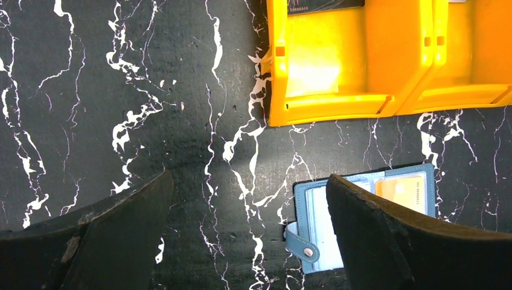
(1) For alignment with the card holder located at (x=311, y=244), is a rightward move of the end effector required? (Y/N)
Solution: Y
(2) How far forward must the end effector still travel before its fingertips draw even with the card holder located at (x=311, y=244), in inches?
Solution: Still 0.3 inches.
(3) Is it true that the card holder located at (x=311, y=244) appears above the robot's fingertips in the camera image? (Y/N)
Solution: N.
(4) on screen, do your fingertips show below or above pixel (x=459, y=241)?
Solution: The fingertips appear above pixel (x=459, y=241) in the photo.
